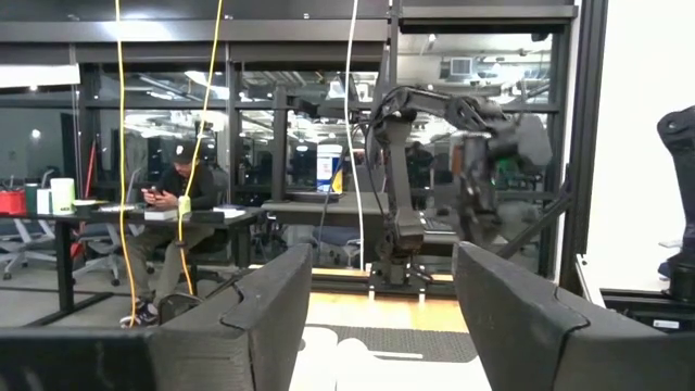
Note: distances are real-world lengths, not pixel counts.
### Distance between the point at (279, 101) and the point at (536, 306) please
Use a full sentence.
The straight-line distance between the point at (279, 101) and the point at (536, 306) is 129.1 cm.

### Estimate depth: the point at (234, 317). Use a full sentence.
The point at (234, 317) has a depth from the camera of 6.2 cm.

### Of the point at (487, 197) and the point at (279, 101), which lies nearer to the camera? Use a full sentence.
Of the point at (487, 197) and the point at (279, 101), the camera is closer to the point at (487, 197).

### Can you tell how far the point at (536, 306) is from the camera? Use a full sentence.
The range from the camera to the point at (536, 306) is 6.4 cm.

